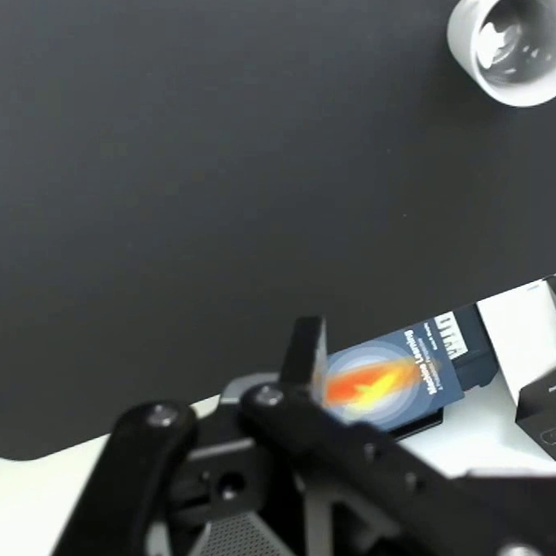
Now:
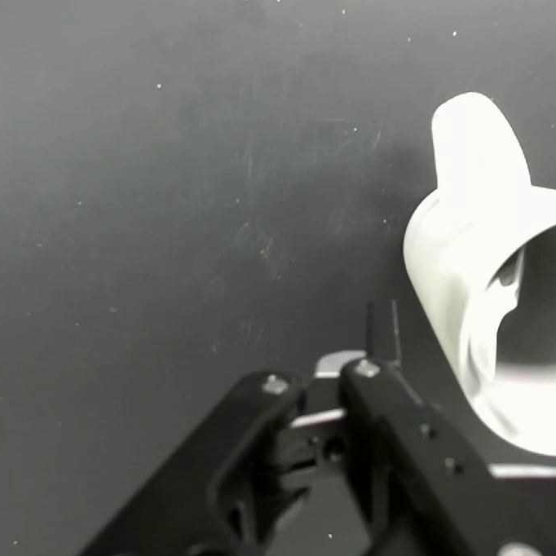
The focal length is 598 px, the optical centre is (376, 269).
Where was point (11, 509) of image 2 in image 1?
[234, 192]
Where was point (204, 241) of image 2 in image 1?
[334, 31]
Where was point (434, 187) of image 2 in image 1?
out of view
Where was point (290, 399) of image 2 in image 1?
on the gripper
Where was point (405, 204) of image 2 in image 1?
[449, 4]
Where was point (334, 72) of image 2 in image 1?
out of view
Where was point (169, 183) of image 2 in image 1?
out of view
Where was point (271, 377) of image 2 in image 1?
on the gripper
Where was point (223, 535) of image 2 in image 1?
on the gripper
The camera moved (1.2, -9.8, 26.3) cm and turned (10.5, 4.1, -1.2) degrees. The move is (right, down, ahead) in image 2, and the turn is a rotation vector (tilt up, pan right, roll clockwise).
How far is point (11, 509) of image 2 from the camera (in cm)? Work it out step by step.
Match in image 1: (234, 192)
Lens distortion: small
With the camera's turn undone = (234, 192) rotated by (-10.5, -4.1, 1.2) degrees = (190, 298)
Disparity in y = 298 − 509 = -211 px
Pixels from centre = 298 − 269 = 29 px
Depth = (focal length × move down − pixels from centre × move ahead) ÷ disparity = (598 × (-9.8) − 29 × 26.3) ÷ (-211) = (-5860.4 − 762.7) ÷ (-211) = -6623.1 ÷ (-211) = 31.4 cm
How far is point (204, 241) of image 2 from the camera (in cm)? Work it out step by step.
Match in image 1: (334, 31)
Lens distortion: small
With the camera's turn undone = (334, 31) rotated by (-10.5, -4.1, 1.2) degrees = (298, 148)
Disparity in x = 298 − 204 = 94 px
Pixels from centre = 298 − 376 = -78 px
Depth = (focal length × move right − pixels from centre × move ahead) ÷ disparity = (598 × 1.2 − (-78) × 26.3) ÷ 94 = (717.6 − (-2051.4)) ÷ 94 = 2769 ÷ 94 = 29.5 cm
